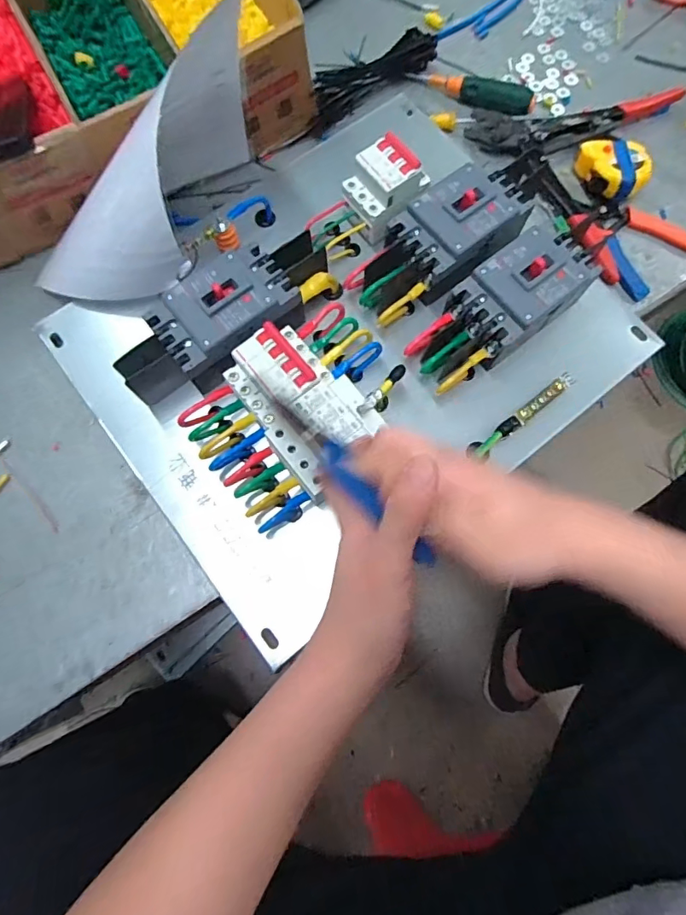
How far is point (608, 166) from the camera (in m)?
0.553
